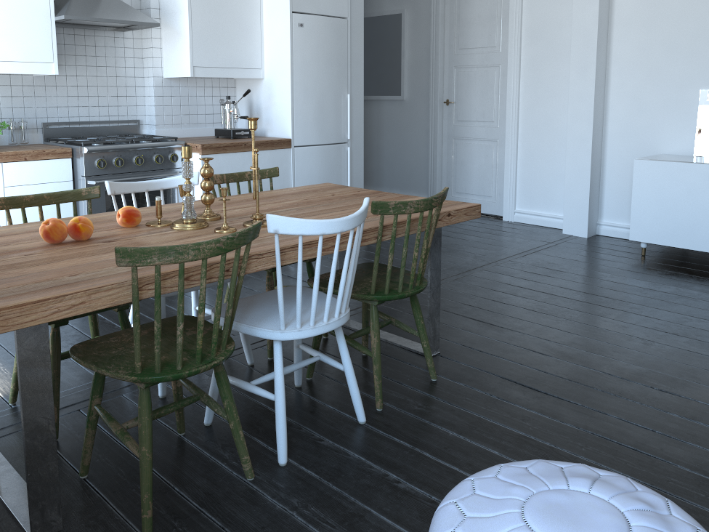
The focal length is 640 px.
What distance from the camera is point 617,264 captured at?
4602 mm

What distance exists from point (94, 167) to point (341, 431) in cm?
248

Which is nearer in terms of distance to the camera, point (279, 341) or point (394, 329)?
point (279, 341)

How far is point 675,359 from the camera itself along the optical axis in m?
3.01

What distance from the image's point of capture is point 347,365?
94.6 inches

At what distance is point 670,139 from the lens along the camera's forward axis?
497 cm

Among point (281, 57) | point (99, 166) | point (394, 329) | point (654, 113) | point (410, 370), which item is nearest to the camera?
point (410, 370)

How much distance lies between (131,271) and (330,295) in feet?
2.16

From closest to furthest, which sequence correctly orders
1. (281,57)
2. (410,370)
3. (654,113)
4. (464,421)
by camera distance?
(464,421), (410,370), (281,57), (654,113)

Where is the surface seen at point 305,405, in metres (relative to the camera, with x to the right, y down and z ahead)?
(-0.19, 0.54, 2.59)

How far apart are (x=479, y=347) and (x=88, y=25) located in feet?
11.2

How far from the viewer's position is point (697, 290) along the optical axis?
4.02 m

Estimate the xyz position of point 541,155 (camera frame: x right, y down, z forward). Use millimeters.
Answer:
(1714, -1005, 5773)

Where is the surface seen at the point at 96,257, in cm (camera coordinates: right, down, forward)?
(-79, -3, 197)

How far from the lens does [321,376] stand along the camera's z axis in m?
2.84

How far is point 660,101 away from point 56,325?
464cm

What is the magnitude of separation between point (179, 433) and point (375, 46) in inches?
216

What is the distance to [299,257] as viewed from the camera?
6.70ft

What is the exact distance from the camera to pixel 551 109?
221 inches

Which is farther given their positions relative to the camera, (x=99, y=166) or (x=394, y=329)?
(x=99, y=166)

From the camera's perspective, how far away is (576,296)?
3895mm

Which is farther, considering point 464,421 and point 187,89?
point 187,89

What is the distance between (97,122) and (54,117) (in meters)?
0.29
